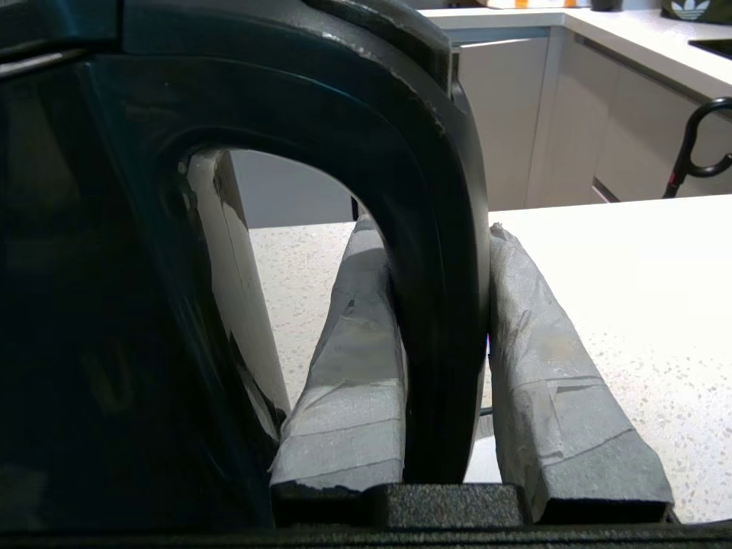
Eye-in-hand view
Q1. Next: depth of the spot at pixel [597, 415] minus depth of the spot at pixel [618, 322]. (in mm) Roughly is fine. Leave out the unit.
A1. -283

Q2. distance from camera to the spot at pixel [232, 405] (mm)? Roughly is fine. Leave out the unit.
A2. 113

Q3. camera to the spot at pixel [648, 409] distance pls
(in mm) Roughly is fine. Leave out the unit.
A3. 294

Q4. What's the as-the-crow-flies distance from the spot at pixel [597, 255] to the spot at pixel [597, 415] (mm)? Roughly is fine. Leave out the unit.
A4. 395

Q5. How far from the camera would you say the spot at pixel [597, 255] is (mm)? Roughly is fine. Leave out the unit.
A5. 426

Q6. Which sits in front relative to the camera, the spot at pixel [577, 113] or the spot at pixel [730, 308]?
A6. spot at pixel [730, 308]

